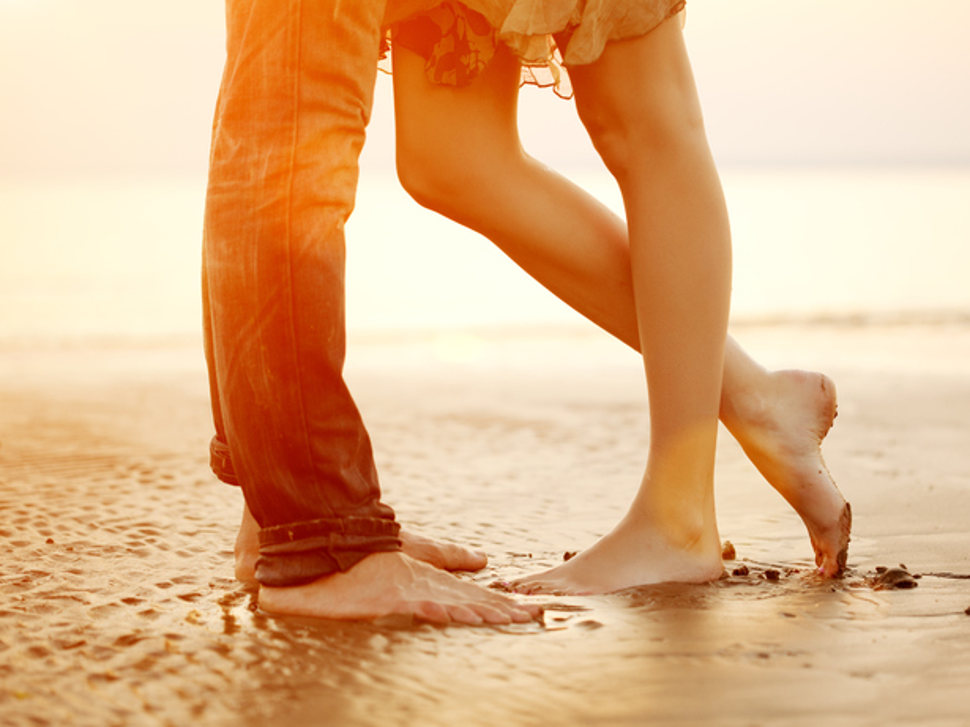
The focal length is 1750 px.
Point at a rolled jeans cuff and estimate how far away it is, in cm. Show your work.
Position in the image: (320, 548)
Opposite edges: (257, 563), (399, 529)
Span in the image = √((399 - 257)² + (563 - 529)²) = 146 px
Actual span ≈ 13.8 cm
Depth = focal length × actual span / span in the image = 1750 × 13.8 / 146 = 165.4 cm
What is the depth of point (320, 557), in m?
1.65
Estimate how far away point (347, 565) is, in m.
1.65
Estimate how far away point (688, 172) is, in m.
1.78
